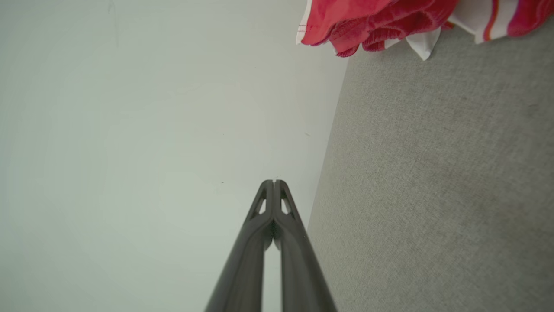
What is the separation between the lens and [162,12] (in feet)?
1.323
